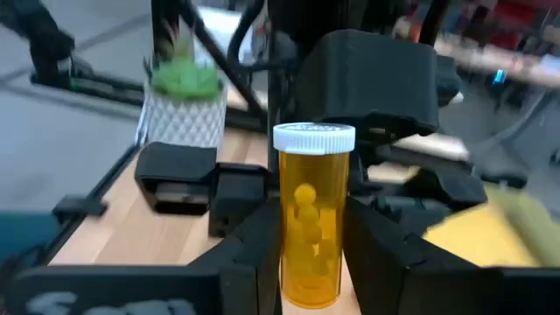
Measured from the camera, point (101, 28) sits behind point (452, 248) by 231.0cm.
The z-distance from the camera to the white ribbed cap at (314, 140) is 8.4cm.
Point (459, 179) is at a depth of 15.3cm.
